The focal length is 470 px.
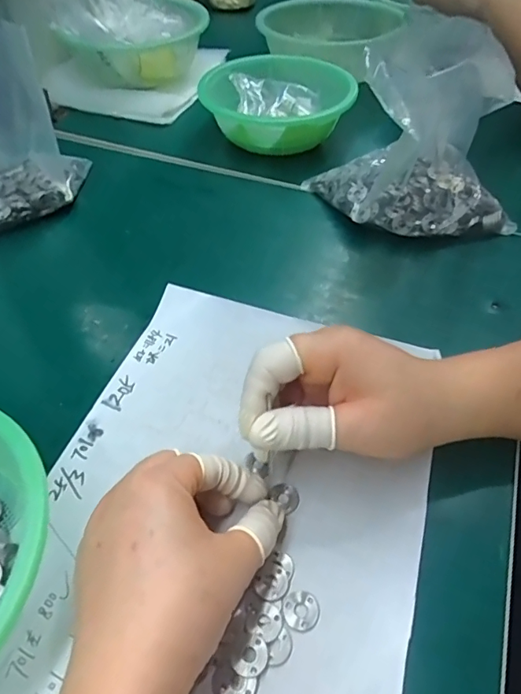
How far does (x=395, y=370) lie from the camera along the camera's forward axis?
226 mm

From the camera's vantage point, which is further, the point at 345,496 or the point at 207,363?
the point at 207,363

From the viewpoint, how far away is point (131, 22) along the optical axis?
603 millimetres

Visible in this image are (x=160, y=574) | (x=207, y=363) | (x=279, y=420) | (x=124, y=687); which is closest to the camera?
(x=124, y=687)

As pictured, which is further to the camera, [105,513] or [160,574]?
[105,513]

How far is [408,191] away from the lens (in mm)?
406

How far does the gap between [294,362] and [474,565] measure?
14.7 centimetres

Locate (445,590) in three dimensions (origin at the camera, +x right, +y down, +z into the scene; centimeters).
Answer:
(9.7, 12.8, 24.8)

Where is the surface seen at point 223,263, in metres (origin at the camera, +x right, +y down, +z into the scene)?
(-0.031, -0.071, 0.403)

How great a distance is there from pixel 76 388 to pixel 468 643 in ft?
0.881

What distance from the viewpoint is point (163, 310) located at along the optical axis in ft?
1.156

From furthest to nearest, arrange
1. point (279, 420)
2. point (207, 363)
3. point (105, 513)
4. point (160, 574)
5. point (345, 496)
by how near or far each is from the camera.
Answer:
point (207, 363) > point (345, 496) > point (279, 420) > point (105, 513) > point (160, 574)

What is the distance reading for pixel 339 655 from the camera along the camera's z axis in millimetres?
216

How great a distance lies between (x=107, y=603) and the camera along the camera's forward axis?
175 millimetres

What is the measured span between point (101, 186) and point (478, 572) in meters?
0.447

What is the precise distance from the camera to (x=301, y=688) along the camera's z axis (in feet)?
0.686

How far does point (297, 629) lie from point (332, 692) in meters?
0.028

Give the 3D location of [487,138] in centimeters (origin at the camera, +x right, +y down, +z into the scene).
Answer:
(24.6, -22.7, 51.3)

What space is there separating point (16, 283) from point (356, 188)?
0.968 feet

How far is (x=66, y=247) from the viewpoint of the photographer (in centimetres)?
42.5

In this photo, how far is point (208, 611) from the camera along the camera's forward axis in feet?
0.582

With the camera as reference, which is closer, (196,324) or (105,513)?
(105,513)

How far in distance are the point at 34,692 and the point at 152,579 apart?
0.312 feet
